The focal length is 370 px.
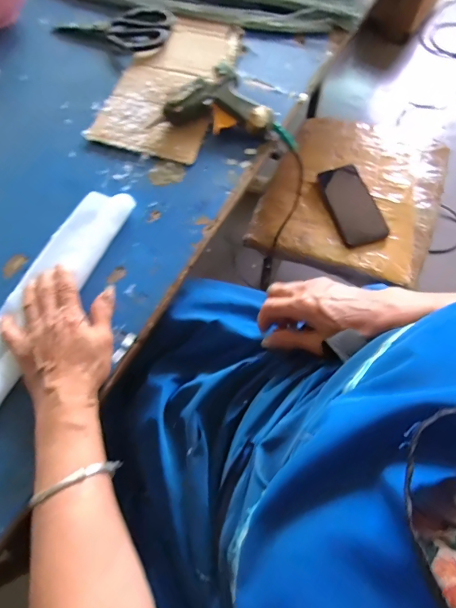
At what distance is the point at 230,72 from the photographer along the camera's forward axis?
47.6 cm

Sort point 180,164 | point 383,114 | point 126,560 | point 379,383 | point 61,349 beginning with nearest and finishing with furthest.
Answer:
point 379,383
point 126,560
point 61,349
point 180,164
point 383,114

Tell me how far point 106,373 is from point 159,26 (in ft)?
1.691

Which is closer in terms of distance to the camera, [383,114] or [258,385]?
[258,385]

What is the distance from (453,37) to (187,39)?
1569 mm

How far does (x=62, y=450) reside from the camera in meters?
0.289

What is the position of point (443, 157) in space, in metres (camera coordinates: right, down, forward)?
(0.420, -0.286, 0.721)

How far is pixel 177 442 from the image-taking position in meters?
0.375

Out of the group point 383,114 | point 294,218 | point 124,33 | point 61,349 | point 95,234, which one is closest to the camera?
point 61,349

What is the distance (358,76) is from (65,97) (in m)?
1.334

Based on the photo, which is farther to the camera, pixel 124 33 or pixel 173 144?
pixel 124 33

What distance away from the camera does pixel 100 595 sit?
23.1 centimetres

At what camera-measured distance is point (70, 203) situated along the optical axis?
45.2cm

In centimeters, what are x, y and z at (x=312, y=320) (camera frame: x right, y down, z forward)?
(7.7, 1.6, 34.0)

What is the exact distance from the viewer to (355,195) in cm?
68.9

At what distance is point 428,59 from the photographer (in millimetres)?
1530

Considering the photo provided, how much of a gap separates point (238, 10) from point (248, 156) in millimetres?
278

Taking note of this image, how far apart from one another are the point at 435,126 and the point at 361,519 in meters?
1.614

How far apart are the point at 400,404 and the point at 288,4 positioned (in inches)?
25.16

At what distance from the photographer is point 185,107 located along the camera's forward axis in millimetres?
463

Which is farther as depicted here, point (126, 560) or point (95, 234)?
point (95, 234)

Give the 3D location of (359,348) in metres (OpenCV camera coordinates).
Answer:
(0.102, 0.035, 0.288)

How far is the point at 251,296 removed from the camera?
464mm
